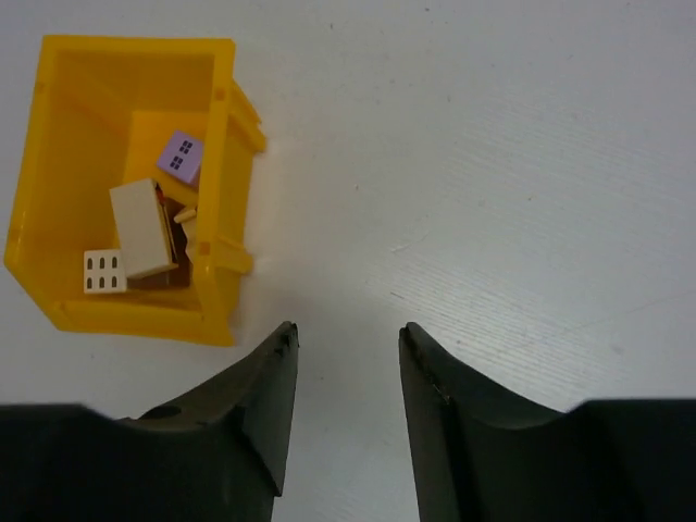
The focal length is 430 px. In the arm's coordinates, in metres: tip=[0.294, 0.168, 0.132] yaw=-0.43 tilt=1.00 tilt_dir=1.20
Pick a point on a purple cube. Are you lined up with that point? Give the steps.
Purple cube: pixel (179, 160)
Where the gripper would land if lowered vertically: (369, 330)
Offset right in the picture ≈ -0.129 m
Offset up in the picture ≈ 0.119 m
Picture right, in the arm's axes = (cos(yaw), sin(yaw)) = (cos(-0.43), sin(-0.43)) = (0.909, -0.417)
Picture up, in the arm's axes = (-sin(yaw), cos(yaw)) = (0.417, 0.909)
Move = offset right × picture right + offset up × picture up = -0.129 × (0.909, -0.417) + 0.119 × (0.417, 0.909) = (-0.068, 0.162) m
Target = tip + move = (0.294, 0.168) + (-0.068, 0.162) = (0.226, 0.330) m
Distance to move = √((-0.068)² + 0.162²) = 0.176 m
Lined up (within 0.02 m)? 0.176 ≥ 0.02, so no
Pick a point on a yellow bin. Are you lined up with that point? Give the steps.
Yellow bin: pixel (112, 97)
Where the gripper would land if lowered vertically: (369, 330)
Offset right in the picture ≈ -0.177 m
Offset up in the picture ≈ 0.166 m
Picture right, in the arm's axes = (cos(yaw), sin(yaw)) = (cos(-0.43), sin(-0.43)) = (0.909, -0.417)
Picture up, in the arm's axes = (-sin(yaw), cos(yaw)) = (0.417, 0.909)
Move = offset right × picture right + offset up × picture up = -0.177 × (0.909, -0.417) + 0.166 × (0.417, 0.909) = (-0.092, 0.225) m
Target = tip + move = (0.294, 0.168) + (-0.092, 0.225) = (0.202, 0.393) m
Distance to move = √((-0.092)² + 0.225²) = 0.243 m
Lined up (within 0.02 m)? 0.243 ≥ 0.02, so no
